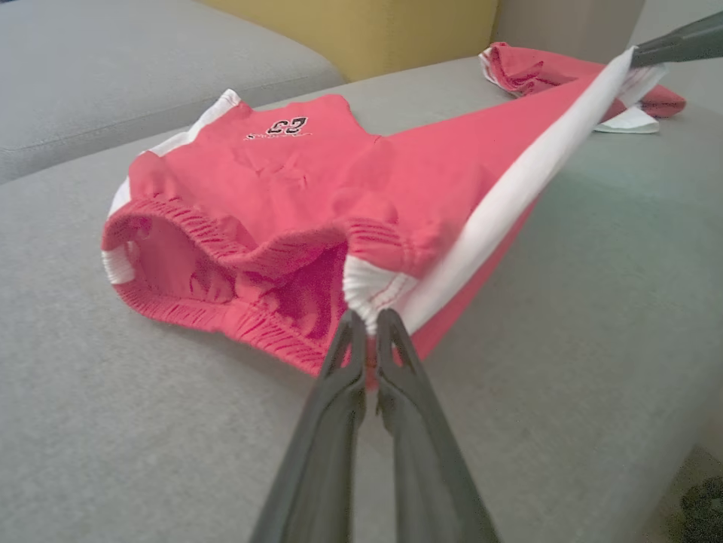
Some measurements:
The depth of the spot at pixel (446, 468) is 0.059 m.
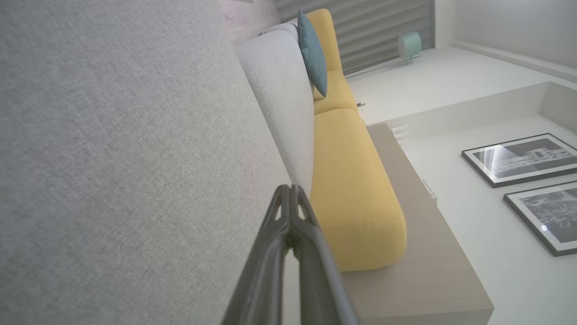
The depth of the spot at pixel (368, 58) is 3.430 m.
